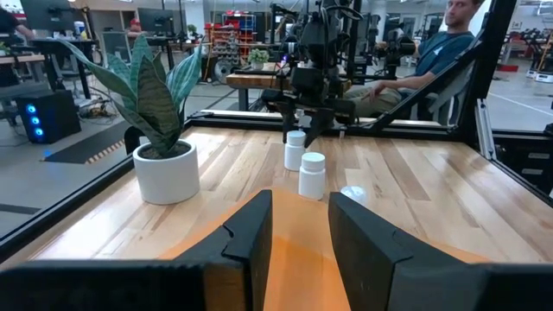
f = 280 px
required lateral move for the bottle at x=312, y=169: right
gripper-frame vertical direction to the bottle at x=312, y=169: down
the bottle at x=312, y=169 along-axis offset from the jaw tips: 11.9 inches
